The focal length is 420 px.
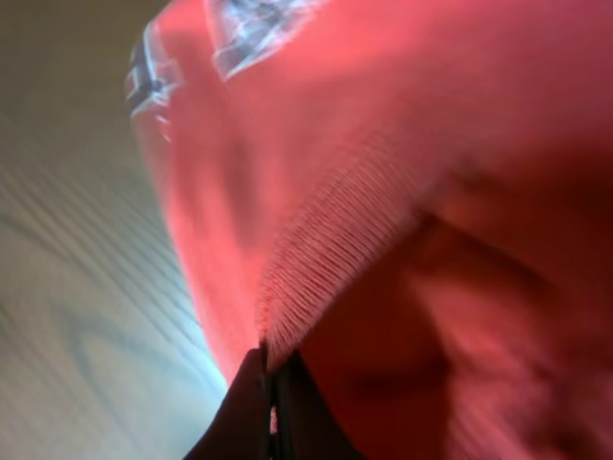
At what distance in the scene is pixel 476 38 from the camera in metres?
0.15

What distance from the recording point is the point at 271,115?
0.18 m

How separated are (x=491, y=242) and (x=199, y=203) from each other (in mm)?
129

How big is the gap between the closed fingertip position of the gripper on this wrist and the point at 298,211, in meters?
0.09

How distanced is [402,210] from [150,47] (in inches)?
5.55

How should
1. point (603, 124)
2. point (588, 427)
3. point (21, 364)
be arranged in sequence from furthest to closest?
point (21, 364) → point (588, 427) → point (603, 124)

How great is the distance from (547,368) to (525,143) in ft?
0.28

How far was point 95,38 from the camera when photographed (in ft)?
0.66

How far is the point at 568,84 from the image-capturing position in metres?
0.15

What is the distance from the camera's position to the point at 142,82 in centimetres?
19.8

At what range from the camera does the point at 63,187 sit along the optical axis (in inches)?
8.87

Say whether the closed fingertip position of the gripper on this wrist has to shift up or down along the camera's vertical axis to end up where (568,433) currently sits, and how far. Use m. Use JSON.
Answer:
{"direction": "down", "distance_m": 0.046}

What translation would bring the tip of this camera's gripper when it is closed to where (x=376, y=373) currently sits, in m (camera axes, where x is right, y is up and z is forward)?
(0.037, -0.024, 0.078)

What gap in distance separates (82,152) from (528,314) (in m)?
0.23

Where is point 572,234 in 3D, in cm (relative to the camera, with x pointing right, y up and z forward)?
(9.6, -0.2, 15.8)

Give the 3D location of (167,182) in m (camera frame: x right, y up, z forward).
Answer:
(-0.070, 0.024, 0.204)

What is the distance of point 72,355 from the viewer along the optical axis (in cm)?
24.6

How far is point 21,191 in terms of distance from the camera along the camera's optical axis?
235mm

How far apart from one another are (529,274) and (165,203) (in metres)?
0.17

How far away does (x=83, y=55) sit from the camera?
206 mm

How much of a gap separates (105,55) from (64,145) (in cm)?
5.6

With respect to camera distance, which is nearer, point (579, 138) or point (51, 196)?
point (579, 138)

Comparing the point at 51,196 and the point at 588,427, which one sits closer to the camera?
the point at 588,427

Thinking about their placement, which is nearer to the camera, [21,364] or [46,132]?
[46,132]

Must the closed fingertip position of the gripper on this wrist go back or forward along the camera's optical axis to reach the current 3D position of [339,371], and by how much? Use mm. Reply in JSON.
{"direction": "forward", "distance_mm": 76}

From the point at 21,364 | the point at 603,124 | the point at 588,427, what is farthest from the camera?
the point at 21,364

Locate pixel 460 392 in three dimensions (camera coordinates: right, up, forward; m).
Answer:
(0.062, -0.066, 0.175)
